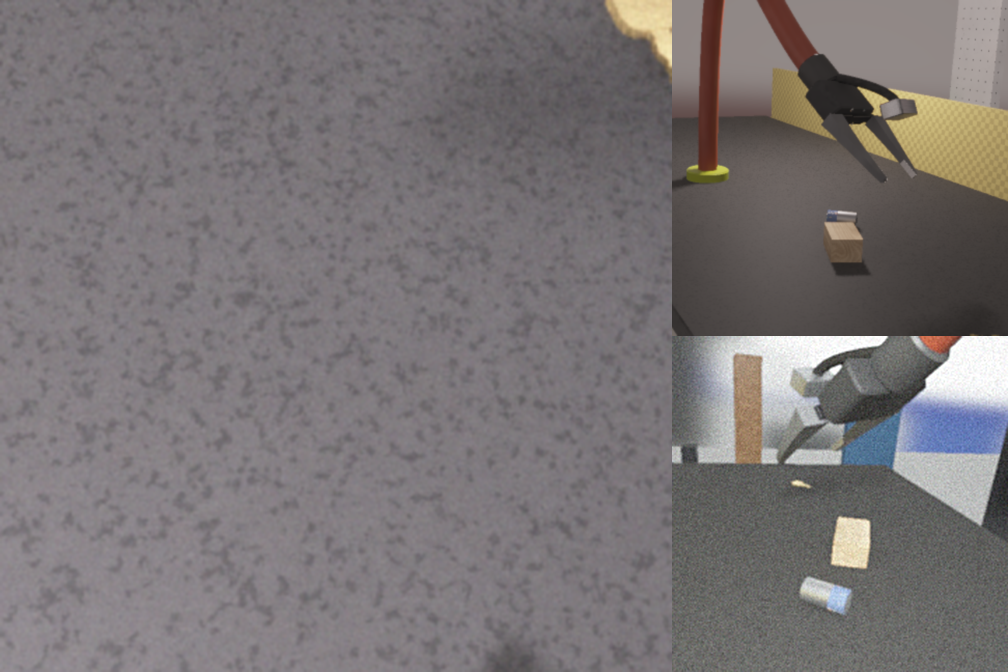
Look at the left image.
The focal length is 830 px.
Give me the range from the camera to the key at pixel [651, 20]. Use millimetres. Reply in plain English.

The key at pixel [651, 20] appears at a camera distance of 293 millimetres.

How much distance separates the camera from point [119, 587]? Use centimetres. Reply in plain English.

Measured from the camera, point [119, 587] is 19.6 centimetres away.

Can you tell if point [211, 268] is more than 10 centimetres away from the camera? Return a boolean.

True

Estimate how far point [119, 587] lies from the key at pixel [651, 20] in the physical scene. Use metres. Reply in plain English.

As the crow flies, the key at pixel [651, 20] to point [119, 587] is 0.251 metres.

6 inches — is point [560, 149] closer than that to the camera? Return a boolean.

False

